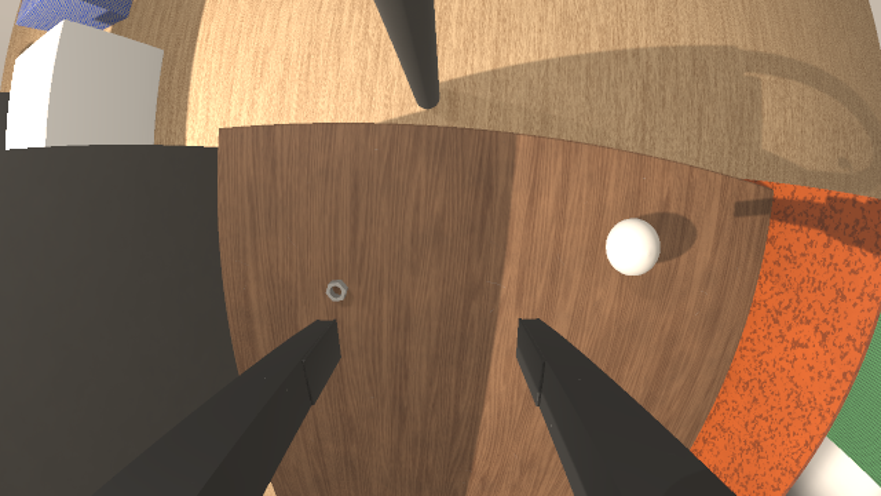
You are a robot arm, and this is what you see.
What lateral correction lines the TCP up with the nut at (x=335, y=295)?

left by 105 millimeters

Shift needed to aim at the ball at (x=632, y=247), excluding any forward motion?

right by 178 millimeters; up by 6 millimeters

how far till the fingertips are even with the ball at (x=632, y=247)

161 millimeters

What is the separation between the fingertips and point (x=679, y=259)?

355 millimeters

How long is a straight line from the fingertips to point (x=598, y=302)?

286 millimeters

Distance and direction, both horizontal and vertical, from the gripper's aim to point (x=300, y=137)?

left by 135 millimeters; up by 108 millimeters

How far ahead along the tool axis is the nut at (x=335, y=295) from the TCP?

212 millimeters

